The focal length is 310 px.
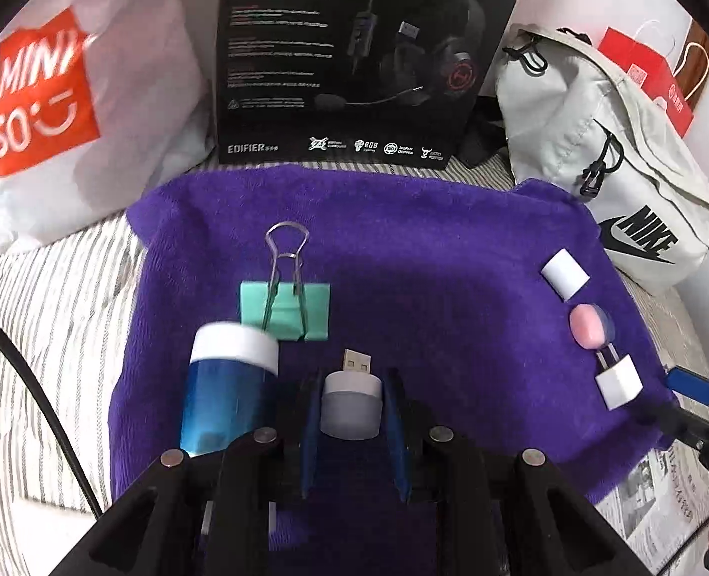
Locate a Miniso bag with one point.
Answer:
(57,100)

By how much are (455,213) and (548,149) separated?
0.448ft

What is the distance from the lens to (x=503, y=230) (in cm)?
21.3

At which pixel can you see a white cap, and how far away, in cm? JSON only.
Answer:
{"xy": [234, 344], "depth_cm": 10.0}

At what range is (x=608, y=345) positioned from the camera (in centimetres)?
16.5

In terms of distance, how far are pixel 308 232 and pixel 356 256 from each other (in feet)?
0.103

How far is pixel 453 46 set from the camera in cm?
16.8

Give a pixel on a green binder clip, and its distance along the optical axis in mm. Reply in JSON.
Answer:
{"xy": [285, 311], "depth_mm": 135}

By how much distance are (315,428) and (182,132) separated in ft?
0.695

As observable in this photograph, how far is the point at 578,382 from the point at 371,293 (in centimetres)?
15.4

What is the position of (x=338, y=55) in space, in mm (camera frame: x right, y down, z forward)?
(-11, -159, 166)

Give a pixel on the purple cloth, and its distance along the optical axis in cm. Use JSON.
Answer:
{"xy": [431, 261], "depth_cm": 18.9}

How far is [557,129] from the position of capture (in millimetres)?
203

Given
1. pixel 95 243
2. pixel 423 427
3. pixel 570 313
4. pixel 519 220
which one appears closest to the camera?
pixel 423 427

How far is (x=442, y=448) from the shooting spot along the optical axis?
2.81 inches

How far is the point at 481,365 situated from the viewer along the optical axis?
0.503ft

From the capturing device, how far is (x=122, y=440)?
7.3cm

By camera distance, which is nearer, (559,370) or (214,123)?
(559,370)

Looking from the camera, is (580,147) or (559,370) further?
(580,147)

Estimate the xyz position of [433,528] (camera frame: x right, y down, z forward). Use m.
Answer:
(0.035, 0.104, 0.100)

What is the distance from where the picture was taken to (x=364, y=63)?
0.572 feet
